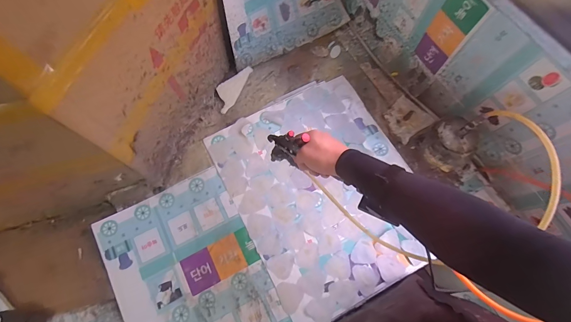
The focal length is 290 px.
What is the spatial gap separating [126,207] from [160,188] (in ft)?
0.31

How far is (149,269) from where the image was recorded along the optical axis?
67.5 cm

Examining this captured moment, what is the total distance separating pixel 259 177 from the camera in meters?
0.73

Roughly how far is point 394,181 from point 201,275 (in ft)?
1.63

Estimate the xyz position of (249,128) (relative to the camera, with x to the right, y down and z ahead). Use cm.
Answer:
(-9.3, -8.4, 75.7)

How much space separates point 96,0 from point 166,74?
211 millimetres

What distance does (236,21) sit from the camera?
71.7 centimetres

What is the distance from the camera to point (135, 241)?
2.261ft

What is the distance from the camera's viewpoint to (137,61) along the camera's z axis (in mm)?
523

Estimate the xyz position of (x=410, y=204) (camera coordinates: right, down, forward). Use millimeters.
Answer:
(165, 58, 396)

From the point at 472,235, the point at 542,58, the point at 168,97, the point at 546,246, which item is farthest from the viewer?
the point at 168,97

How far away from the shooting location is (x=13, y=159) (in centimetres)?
48.4

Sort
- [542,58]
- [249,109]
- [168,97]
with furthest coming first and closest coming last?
[249,109]
[168,97]
[542,58]

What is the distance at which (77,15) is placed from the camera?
385mm

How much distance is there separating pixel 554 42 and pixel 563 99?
0.10 meters

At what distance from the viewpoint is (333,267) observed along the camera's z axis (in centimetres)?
67.2

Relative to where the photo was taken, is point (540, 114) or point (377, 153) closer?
point (540, 114)

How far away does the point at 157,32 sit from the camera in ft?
1.77

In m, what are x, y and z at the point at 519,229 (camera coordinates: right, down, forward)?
(0.249, 0.073, 0.321)

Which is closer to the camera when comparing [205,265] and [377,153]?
[205,265]

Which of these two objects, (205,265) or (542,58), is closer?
(542,58)

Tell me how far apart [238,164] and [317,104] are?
26.1cm

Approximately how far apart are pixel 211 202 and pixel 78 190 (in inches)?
11.47
